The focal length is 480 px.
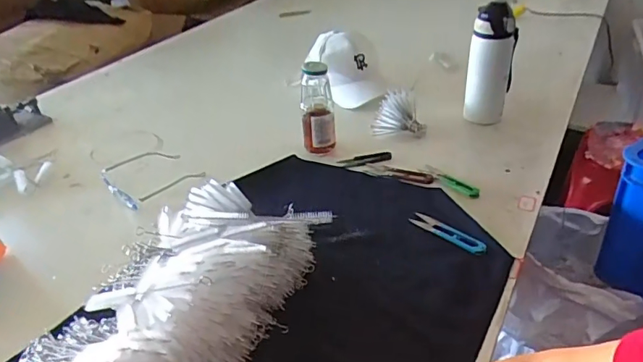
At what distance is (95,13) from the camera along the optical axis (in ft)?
7.952

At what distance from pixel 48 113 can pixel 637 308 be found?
130.7cm

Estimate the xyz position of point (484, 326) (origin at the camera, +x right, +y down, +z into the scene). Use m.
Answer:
(0.190, 0.169, 0.562)

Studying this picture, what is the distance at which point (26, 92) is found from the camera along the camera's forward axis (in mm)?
1694

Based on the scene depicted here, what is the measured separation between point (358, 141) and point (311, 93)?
0.416 ft

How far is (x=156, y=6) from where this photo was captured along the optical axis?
2.649 meters

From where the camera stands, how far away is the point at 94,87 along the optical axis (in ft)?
4.613

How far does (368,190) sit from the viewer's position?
2.615 feet

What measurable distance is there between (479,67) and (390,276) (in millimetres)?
416

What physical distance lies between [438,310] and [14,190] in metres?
0.789

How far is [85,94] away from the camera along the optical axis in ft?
4.398

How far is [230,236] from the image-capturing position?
0.543 m

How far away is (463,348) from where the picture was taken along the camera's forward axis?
1.749 feet

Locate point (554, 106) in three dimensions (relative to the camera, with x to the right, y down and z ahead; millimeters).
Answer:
(453, -146, 940)

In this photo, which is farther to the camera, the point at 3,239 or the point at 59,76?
the point at 59,76

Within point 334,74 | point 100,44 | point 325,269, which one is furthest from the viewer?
point 100,44

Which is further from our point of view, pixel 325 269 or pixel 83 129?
pixel 83 129

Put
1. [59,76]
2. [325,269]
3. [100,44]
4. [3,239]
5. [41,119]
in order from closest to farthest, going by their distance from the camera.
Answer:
[325,269], [3,239], [41,119], [59,76], [100,44]

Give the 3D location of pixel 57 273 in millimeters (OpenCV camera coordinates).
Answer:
(-392, 137, 718)

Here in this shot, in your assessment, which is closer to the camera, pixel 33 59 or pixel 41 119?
pixel 41 119

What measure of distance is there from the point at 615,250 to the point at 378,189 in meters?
0.385

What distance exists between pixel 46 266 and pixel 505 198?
0.708 m

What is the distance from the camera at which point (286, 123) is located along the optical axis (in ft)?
4.008
